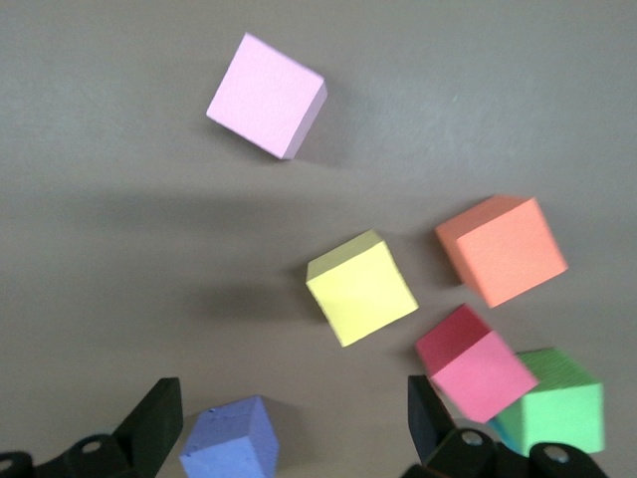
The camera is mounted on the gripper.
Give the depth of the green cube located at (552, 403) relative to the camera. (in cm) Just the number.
30.0
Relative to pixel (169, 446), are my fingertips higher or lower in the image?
higher
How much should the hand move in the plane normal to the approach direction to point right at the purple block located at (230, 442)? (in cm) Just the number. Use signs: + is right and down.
-6.2, 12.3
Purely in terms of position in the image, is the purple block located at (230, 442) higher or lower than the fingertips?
lower
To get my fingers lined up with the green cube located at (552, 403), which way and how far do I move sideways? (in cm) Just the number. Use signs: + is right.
19.5
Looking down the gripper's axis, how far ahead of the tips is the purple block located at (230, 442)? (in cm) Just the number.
13.7
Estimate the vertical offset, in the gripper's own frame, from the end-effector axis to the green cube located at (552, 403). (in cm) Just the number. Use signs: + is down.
8.4
